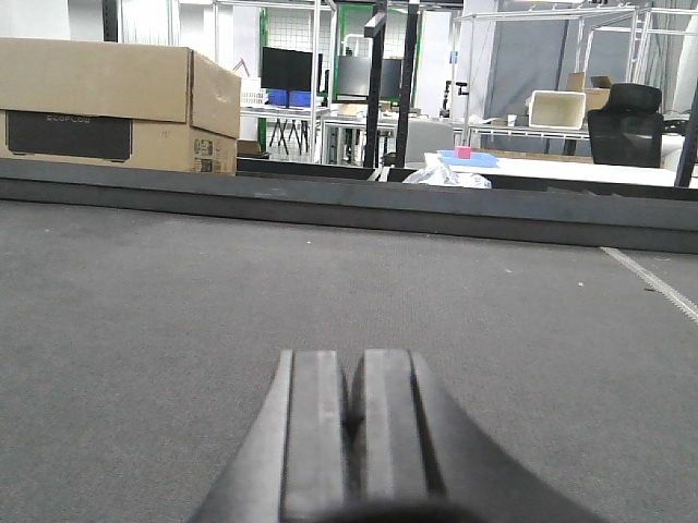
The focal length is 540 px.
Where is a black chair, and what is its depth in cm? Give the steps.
Location: (616, 114)
Edge pixels: (588, 125), (663, 125)
Apparent span = 663 - 588 = 75 px
Physical span ~ 36.9 cm
Depth = focal length * physical span / apparent span = 540 * 36.9 / 75 = 265.7 cm
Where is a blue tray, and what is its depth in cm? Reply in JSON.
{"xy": [469, 160], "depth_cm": 215.0}
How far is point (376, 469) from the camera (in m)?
0.078
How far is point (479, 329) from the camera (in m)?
0.567
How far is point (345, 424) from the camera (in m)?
0.087
